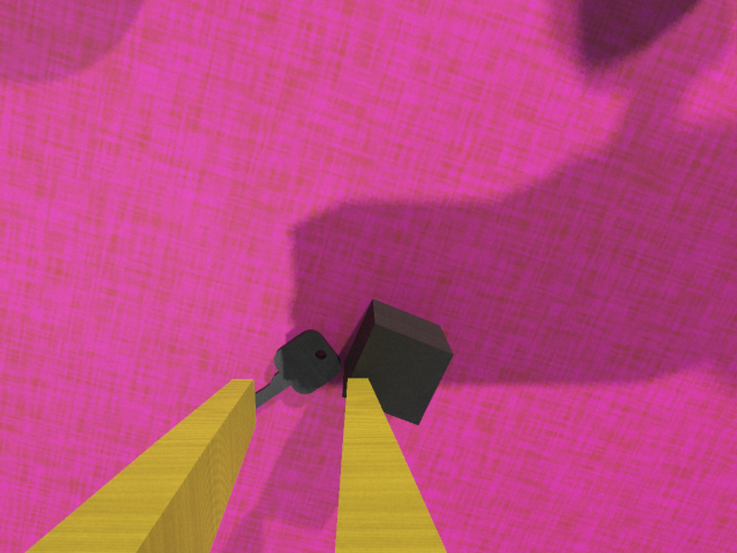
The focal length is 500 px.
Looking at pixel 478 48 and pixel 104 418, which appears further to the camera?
pixel 104 418

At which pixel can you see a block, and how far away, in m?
[399, 360], 0.160 m

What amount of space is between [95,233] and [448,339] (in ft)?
0.432

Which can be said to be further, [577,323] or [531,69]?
[577,323]

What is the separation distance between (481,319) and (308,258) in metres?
0.068

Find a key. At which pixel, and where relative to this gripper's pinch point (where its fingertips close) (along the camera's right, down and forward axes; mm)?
(301, 366), offset (-4, -6, 26)

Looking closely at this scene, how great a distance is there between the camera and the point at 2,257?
0.177m

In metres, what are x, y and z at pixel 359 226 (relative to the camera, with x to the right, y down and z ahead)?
(-0.003, -0.018, 0.177)

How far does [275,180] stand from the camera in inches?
6.78

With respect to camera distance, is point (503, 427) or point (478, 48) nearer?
point (478, 48)

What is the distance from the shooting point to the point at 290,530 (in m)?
0.207

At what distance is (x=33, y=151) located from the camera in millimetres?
168

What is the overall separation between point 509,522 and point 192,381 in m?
0.141

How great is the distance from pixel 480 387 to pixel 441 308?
36mm

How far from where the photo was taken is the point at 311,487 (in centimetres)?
20.2

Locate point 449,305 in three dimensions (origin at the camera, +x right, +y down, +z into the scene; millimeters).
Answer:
(30, 11, 184)

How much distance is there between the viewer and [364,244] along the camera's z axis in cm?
17.8

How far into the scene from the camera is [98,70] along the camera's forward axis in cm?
16.3

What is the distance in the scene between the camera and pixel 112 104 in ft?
0.542
